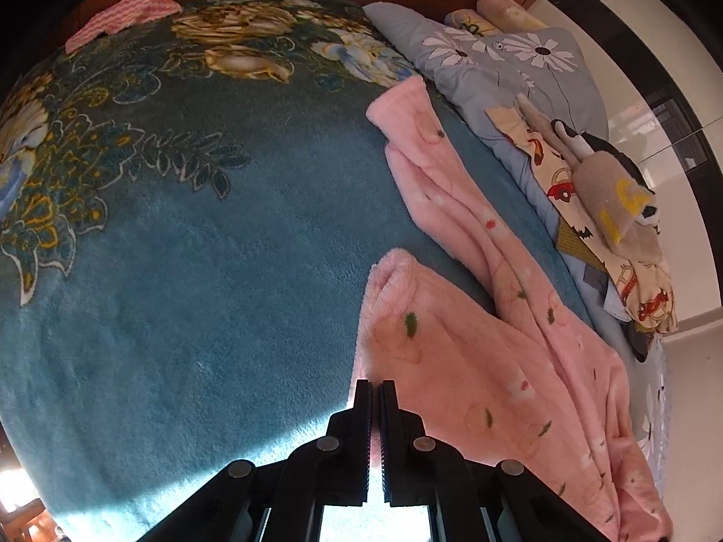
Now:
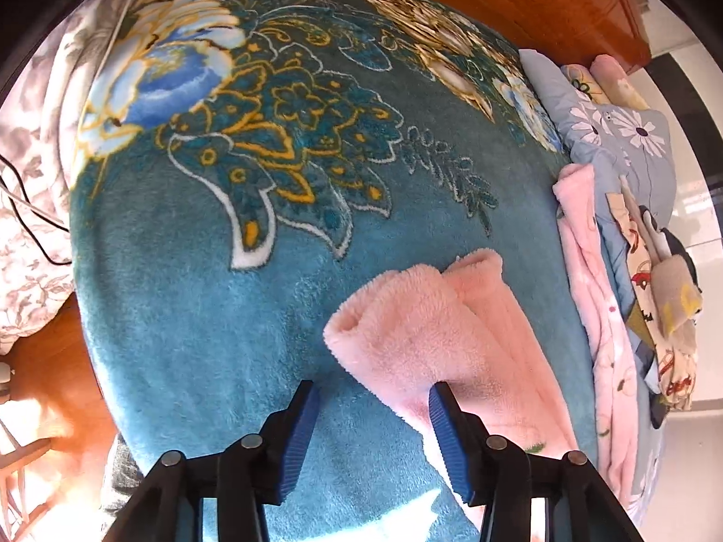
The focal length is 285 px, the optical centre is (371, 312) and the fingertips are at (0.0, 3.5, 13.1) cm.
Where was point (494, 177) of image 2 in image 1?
[258, 136]
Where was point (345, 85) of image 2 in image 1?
[101, 133]
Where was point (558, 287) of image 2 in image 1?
[384, 223]
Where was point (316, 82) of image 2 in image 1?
[81, 143]
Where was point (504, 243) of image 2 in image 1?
[250, 197]
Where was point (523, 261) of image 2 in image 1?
[287, 208]
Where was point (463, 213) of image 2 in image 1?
[188, 189]
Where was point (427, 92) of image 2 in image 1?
[192, 91]
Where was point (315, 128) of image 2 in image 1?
[66, 185]
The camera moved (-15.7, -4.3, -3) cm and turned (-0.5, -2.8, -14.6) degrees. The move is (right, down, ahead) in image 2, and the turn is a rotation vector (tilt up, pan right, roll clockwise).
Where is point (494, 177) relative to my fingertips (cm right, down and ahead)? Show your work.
Match in image 1: (258, 136)
Lens distortion: too large to triangulate
Estimated depth ≈ 21.9 cm
Right of the camera ≈ 11.1 cm
Down from the camera ≈ -12.2 cm
From the fingertips = (right, down, depth) - fingertips = (11.1, -12.2, 21.9) - (0.0, 3.5, 13.1) = (11.1, -15.7, 8.8) cm
Between the fingers? no
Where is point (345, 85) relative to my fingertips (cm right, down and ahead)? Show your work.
Match in image 1: (101, 133)
Lens distortion: too large to triangulate
Estimated depth ≈ 15.4 cm
Right of the camera ≈ -1.9 cm
Down from the camera ≈ -16.1 cm
From the fingertips = (right, down, depth) - fingertips = (-1.9, -16.1, 15.4) - (0.0, 3.5, 13.1) = (-1.9, -19.6, 2.3) cm
Between the fingers? no
